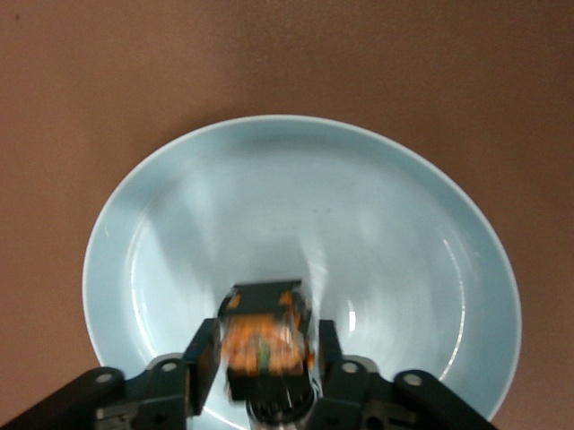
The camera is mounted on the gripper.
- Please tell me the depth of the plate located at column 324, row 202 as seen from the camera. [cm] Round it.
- Somewhere near 14 cm.
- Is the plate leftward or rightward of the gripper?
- That's right.
